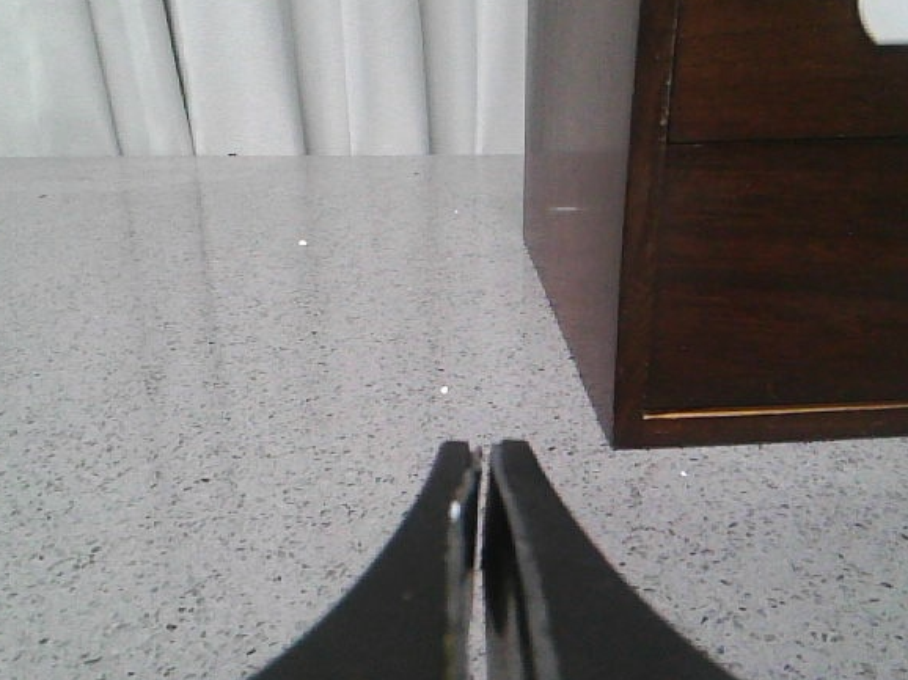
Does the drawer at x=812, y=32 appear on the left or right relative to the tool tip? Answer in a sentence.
Relative to the end effector, the drawer at x=812, y=32 falls on the right.

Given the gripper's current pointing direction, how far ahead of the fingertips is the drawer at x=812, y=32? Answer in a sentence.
Only counting the approach direction, the drawer at x=812, y=32 is forward of the fingertip plane by 15.4 cm.

